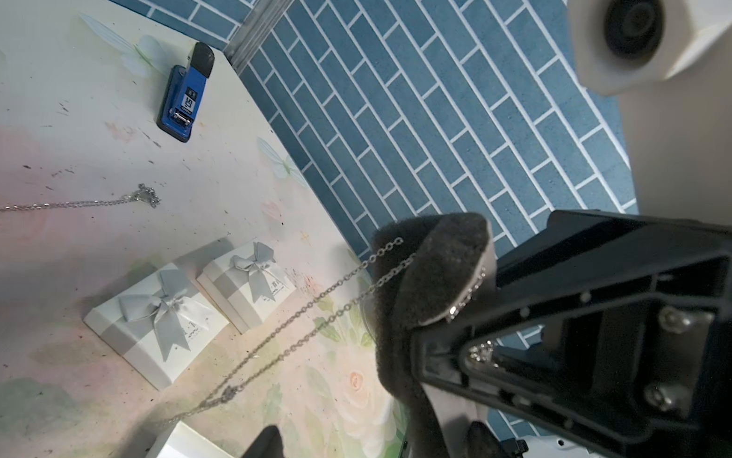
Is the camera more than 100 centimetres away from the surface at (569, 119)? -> No
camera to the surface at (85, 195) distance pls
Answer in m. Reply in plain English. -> The z-distance from the camera to the surface at (85, 195) is 0.280 metres.
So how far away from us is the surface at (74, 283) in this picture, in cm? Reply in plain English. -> Along the camera's viewing axis, the surface at (74, 283) is 23.8 centimetres out.
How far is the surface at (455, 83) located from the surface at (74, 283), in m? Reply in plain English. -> The distance of the surface at (455, 83) from the surface at (74, 283) is about 0.574 metres.
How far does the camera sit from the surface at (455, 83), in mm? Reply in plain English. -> In this image, the depth of the surface at (455, 83) is roughly 571 millimetres.
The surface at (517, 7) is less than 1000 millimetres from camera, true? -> Yes
